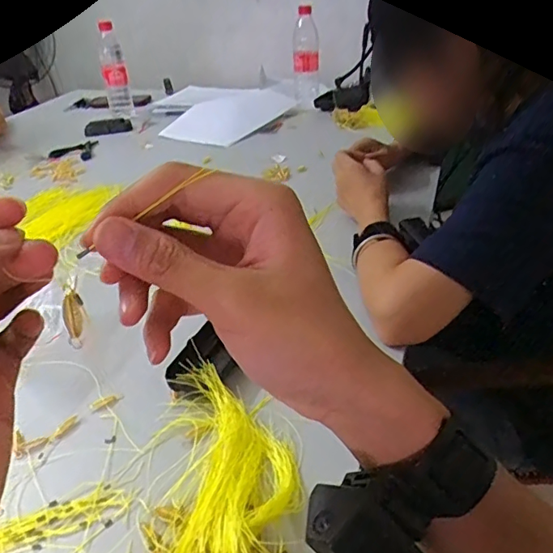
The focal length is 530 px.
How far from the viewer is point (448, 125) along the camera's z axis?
0.795 m

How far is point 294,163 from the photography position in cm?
93.2

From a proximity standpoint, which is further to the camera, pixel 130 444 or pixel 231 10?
pixel 231 10

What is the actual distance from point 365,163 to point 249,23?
1.262 metres

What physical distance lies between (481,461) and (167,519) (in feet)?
0.765

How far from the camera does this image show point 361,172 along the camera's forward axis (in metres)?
0.690

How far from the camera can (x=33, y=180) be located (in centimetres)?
96.9

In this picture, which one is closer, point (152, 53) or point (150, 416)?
point (150, 416)

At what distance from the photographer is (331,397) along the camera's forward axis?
9.08 inches

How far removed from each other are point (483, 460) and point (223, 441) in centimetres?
22.1

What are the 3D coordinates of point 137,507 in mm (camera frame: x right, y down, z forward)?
(-104, 172, 391)

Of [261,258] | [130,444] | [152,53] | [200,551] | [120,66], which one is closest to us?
[261,258]

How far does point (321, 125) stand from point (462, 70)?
403 mm

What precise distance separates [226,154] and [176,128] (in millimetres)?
194

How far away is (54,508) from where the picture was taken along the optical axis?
15.51 inches

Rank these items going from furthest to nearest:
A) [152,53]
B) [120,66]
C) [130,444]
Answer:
[152,53] > [120,66] > [130,444]

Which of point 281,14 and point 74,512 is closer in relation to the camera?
point 74,512

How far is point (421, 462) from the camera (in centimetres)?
24.7

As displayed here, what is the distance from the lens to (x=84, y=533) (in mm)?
379

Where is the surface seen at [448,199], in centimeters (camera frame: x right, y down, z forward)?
(24.8, -11.1, 75.8)

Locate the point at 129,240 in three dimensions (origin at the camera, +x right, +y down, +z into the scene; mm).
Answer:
(-60, -15, 216)

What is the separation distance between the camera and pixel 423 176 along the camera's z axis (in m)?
0.730

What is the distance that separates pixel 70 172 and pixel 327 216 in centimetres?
52.0
